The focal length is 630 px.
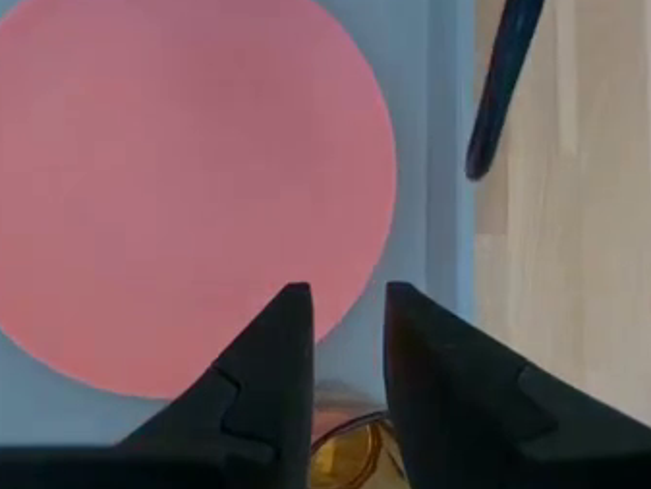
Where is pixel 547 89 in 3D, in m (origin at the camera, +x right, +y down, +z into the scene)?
(0.138, -0.097, 0.395)

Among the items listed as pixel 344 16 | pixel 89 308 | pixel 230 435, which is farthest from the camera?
pixel 344 16

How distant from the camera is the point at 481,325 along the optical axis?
1.234 ft

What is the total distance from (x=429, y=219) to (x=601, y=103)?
0.138 meters

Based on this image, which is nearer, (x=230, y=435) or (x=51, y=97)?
(x=230, y=435)

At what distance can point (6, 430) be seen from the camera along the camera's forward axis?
0.326 m

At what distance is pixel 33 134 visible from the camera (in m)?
0.326

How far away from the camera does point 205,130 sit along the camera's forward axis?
34.7 centimetres

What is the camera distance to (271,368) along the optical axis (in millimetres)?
75

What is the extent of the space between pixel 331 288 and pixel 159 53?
164mm

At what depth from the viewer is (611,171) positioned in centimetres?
39.8

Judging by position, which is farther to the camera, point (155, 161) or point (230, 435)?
point (155, 161)

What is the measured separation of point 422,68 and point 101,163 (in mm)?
197

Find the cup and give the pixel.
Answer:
(337, 457)

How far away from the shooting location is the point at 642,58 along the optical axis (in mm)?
408

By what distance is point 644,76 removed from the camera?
0.407 m

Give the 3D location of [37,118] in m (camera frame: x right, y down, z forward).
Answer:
(-0.157, -0.068, 0.327)

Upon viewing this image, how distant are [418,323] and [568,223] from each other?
1.083ft
